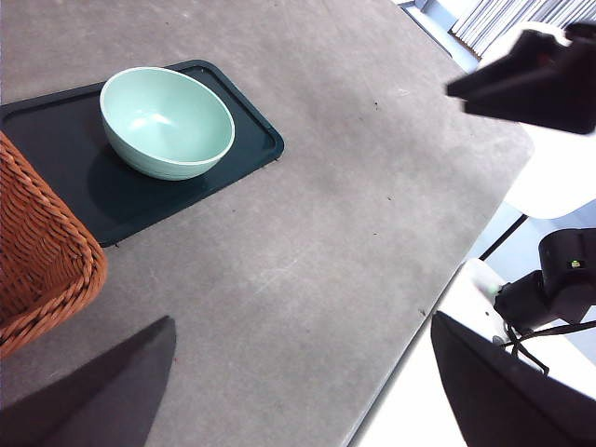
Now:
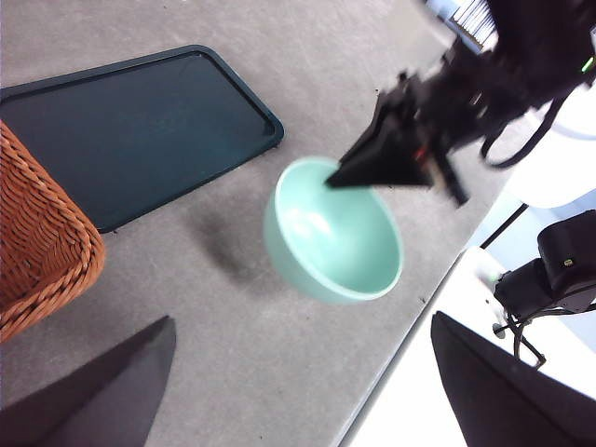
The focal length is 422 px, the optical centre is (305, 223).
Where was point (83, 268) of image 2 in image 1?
[85, 283]
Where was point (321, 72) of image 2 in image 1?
[321, 86]
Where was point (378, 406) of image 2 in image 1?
[378, 420]
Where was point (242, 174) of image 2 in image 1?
[243, 188]
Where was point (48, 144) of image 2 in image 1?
[51, 159]
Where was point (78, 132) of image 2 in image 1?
[81, 147]
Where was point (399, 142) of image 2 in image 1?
moved
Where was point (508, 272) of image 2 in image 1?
[508, 284]
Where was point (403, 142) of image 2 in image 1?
moved
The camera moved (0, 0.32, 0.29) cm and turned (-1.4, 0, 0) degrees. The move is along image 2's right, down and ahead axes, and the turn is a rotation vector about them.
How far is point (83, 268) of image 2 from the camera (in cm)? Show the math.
In image 1: (85, 283)
Lens distortion: small
Corrected for the turn = (85, 283) rotated by (1.4, 0, 0) degrees = (86, 273)
Shift in y = 273 - 268 = 5 px, too small to triangulate
Depth by eye ≈ 27.6 cm
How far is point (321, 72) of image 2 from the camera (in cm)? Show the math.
In image 1: (321, 86)
Lens distortion: small
Corrected for the turn = (321, 86) rotated by (1.4, 0, 0) degrees = (321, 75)
Shift in y = 75 - 72 = 3 px, too small to triangulate
Depth by eye ≈ 64.1 cm
